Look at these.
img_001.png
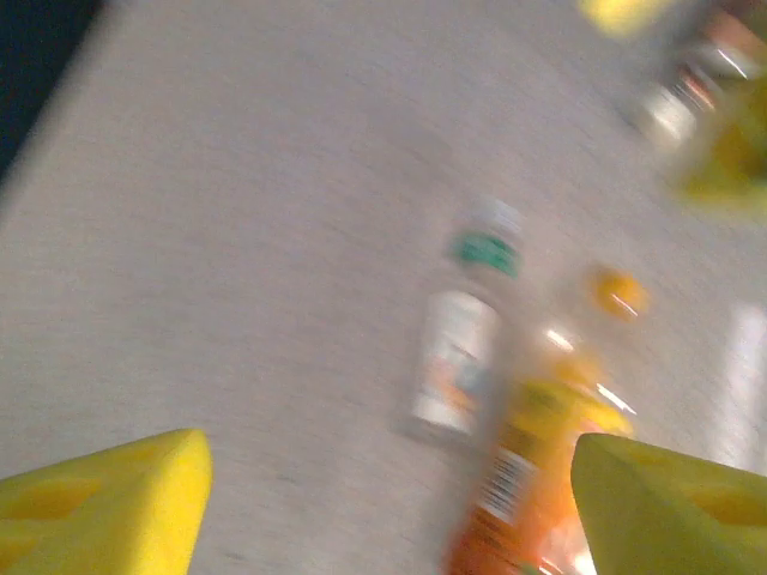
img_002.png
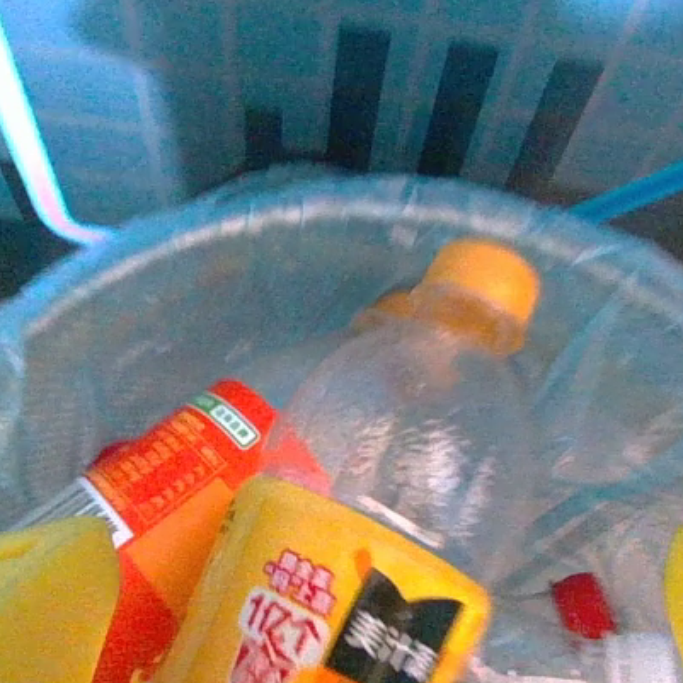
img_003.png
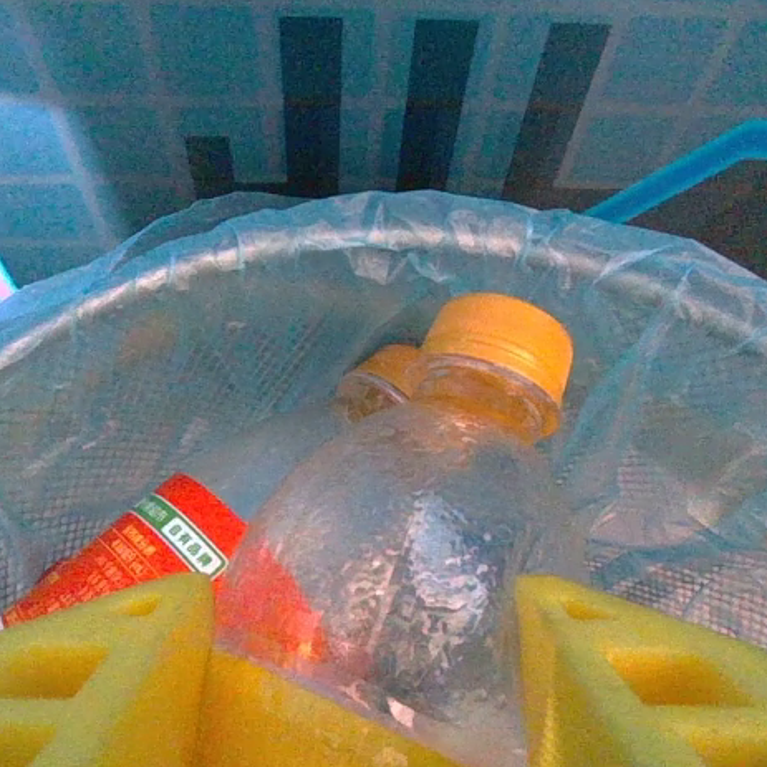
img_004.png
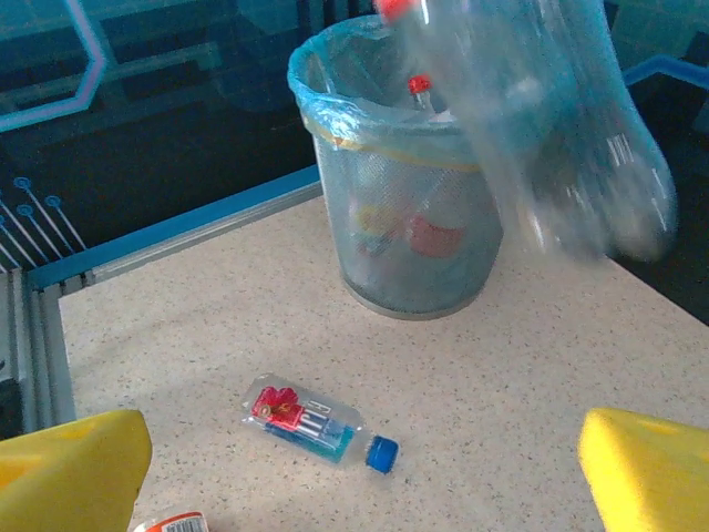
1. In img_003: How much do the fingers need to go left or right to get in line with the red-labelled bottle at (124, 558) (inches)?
left: 1.9 inches
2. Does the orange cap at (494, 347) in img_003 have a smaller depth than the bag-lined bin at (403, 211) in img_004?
yes
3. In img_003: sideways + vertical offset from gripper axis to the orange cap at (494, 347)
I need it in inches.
right: 1.1 inches and up: 0.8 inches
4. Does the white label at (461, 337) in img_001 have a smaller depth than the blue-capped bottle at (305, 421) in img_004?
yes
